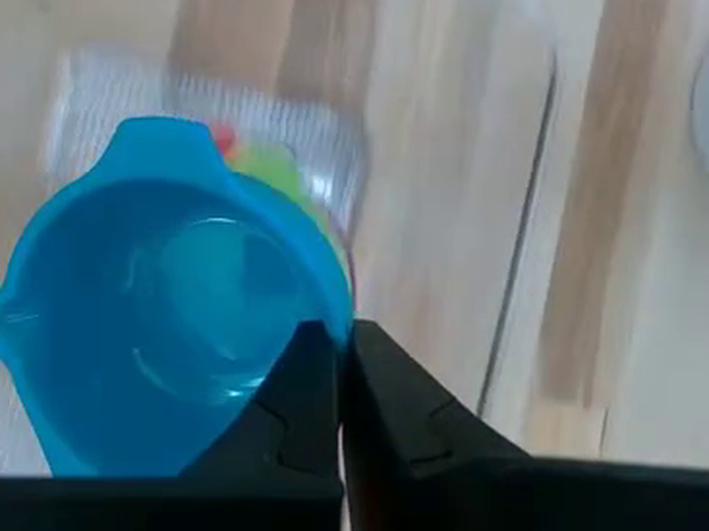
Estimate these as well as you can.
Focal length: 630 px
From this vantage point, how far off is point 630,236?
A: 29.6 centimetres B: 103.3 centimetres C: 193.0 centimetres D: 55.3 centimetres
A
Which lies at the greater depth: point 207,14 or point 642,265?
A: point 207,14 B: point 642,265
B
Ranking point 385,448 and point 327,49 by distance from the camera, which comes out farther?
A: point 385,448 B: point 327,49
B
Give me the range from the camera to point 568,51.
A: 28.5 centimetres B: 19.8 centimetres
A
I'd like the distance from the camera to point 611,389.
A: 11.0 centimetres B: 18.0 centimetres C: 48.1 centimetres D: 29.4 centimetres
D
